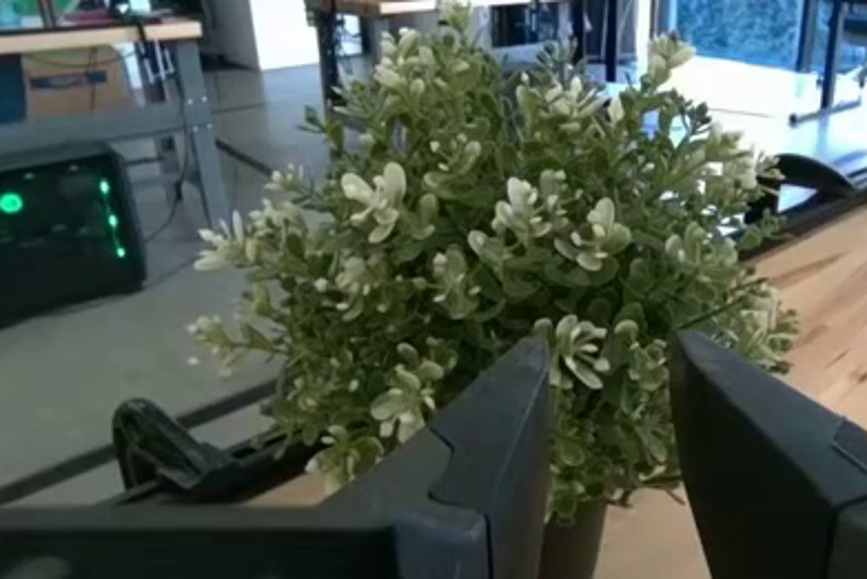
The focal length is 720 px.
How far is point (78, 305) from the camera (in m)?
2.37
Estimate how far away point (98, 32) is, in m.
2.17
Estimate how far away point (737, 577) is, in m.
0.08
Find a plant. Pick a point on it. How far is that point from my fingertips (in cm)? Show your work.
Where the fingertips would meet: at (606, 366), depth ≈ 11.0 cm
Plant: at (519, 218), depth ≈ 18.0 cm
Forward = object depth − fingertip depth = 18.0 − 11.0 = 7.0 cm
Right of the fingertips ≈ -1.5 cm
Down from the fingertips ≈ -2.5 cm
Total distance = √(forward² + right² + down²) = √(7.0² + (-1.5)² + (-2.5)²) = 7.6 cm
